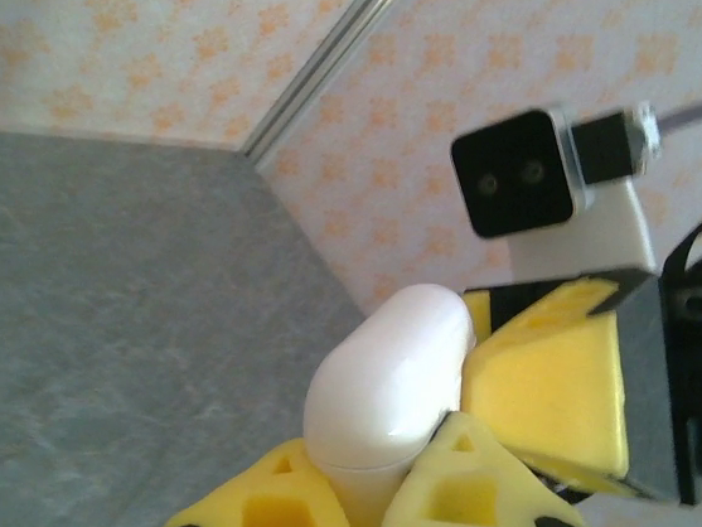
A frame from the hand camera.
Check whether the distance from the camera to the white case located at (x=390, y=371) exceeds 4.1 centimetres.
yep
From the camera, how far is the point at (x=277, y=115)? Say it as you would aloud.
eighty-five centimetres
Find the depth of the point at (x=235, y=335). Say it as you would aloud.
fifty-seven centimetres
